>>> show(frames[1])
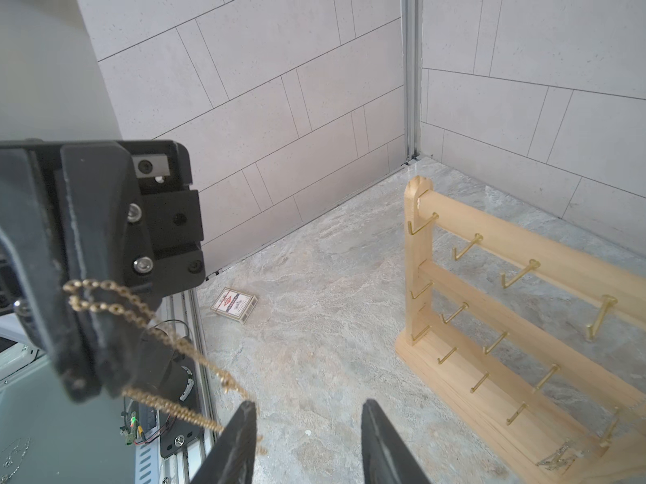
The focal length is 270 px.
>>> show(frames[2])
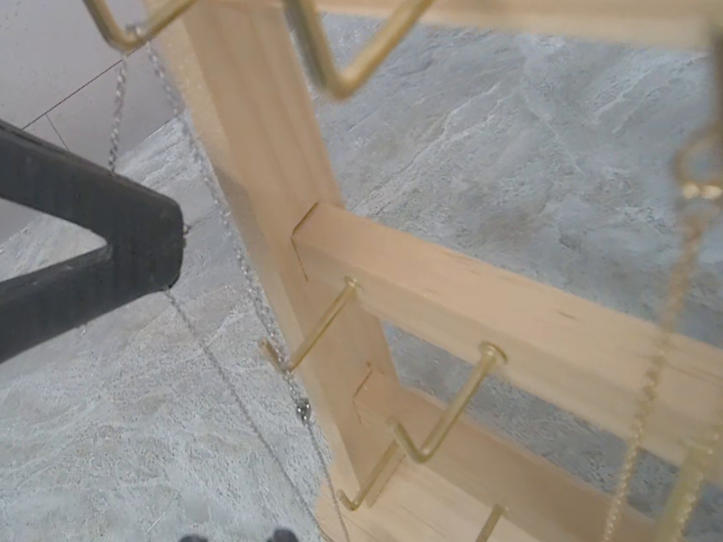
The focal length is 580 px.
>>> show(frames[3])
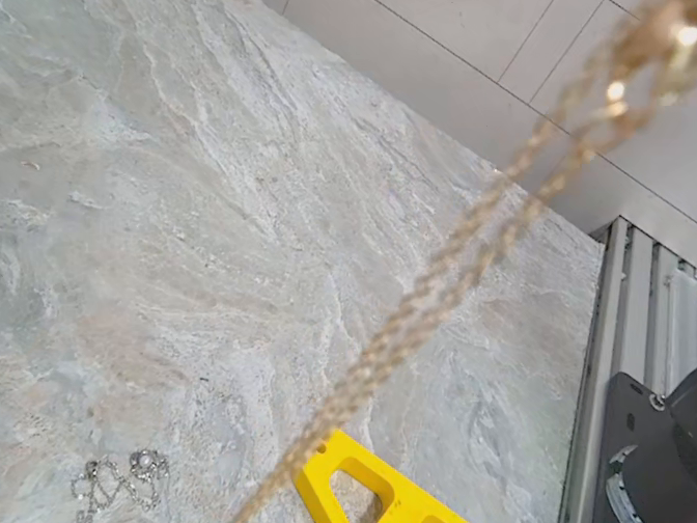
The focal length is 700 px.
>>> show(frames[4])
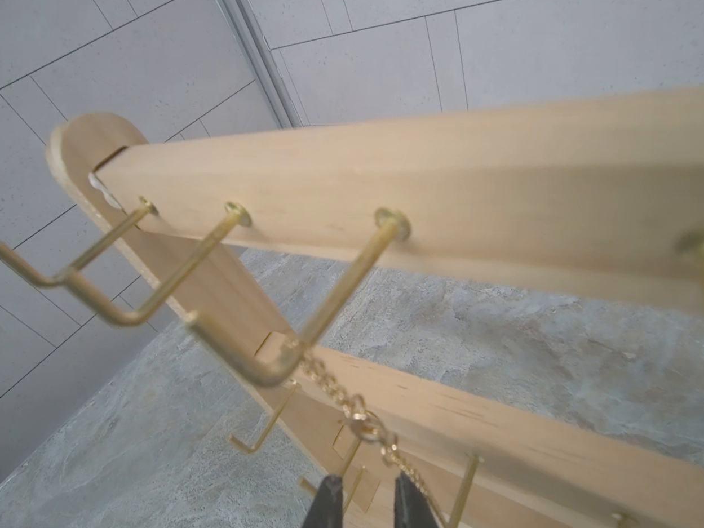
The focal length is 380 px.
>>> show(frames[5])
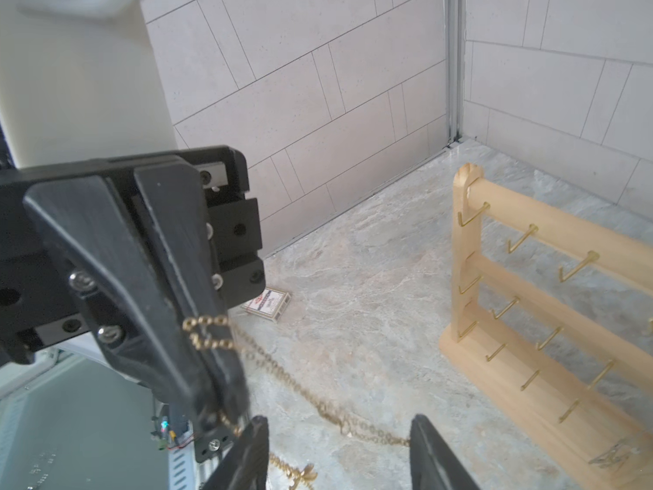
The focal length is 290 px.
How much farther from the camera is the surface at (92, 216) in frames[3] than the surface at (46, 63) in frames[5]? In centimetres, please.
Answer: 34.1 cm.
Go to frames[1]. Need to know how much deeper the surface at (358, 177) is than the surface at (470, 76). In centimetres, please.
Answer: Roughly 22.1 cm.
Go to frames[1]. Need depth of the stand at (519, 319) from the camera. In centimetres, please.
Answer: Roughly 25.7 cm.
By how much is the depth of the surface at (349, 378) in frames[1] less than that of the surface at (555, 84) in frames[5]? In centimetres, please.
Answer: 10.1 cm.
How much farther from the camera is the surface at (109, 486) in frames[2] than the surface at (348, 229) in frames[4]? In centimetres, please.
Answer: 27.0 cm.
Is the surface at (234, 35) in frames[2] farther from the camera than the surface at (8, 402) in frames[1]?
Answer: No.
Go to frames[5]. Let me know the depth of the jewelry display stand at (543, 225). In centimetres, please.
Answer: Roughly 21.3 cm.
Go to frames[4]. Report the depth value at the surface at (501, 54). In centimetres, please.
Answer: Roughly 40.9 cm.
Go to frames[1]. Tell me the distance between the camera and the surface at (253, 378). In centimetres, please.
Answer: Roughly 47.1 cm.
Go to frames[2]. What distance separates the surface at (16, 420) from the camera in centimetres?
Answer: Roughly 37.8 cm.
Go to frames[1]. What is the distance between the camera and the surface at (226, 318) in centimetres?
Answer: Roughly 58.3 cm.
